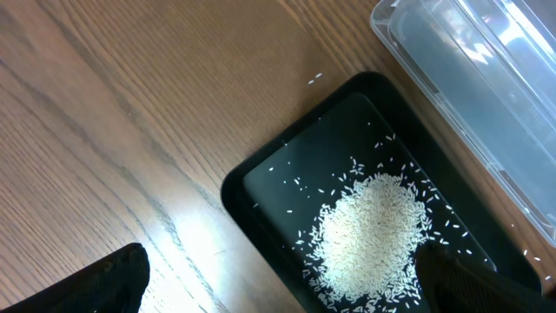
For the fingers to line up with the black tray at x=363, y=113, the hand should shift 8.6 cm to the right.
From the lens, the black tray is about 28.9 cm away.
